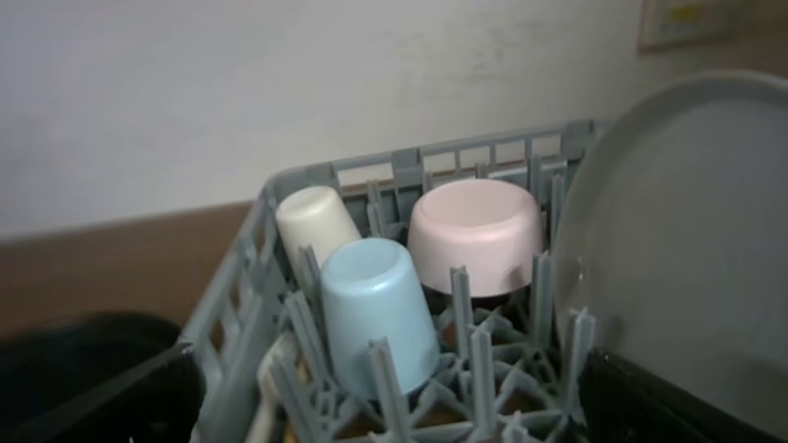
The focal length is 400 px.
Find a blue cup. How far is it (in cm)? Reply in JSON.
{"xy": [376, 313], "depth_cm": 22.9}
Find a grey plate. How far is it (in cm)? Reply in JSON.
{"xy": [677, 247], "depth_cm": 21.2}
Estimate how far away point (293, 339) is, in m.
0.328
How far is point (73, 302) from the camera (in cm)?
46.8
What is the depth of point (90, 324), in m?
0.391
